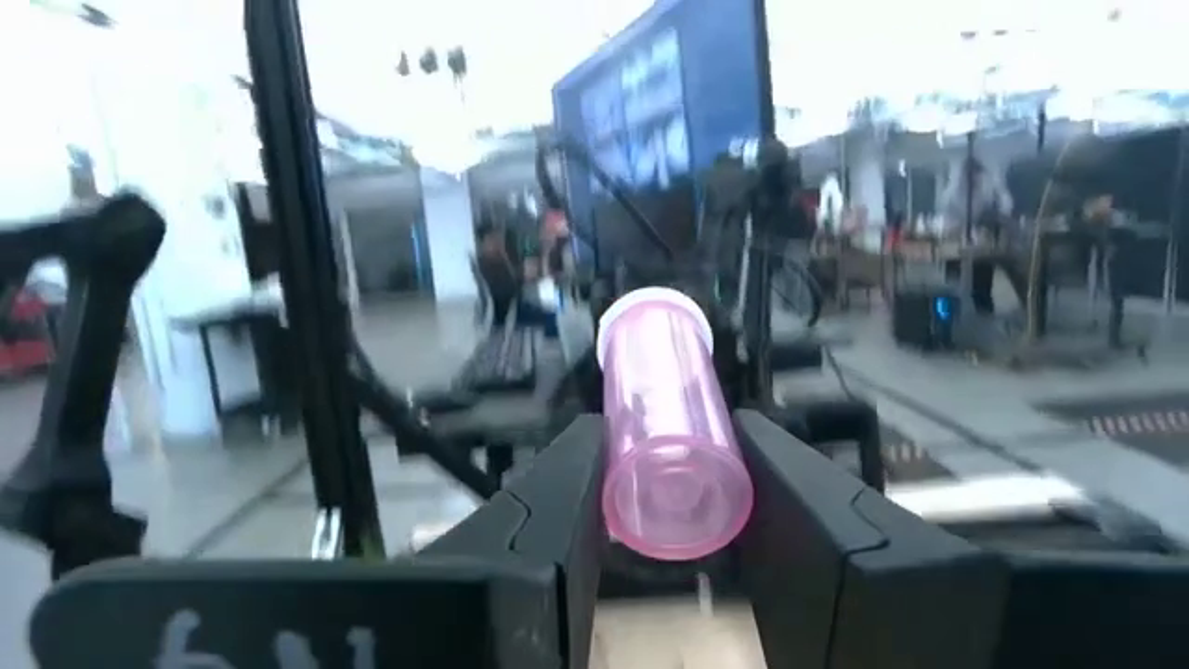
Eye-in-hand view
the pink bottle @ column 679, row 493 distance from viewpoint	8.9 centimetres
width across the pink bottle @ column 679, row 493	2.1 centimetres
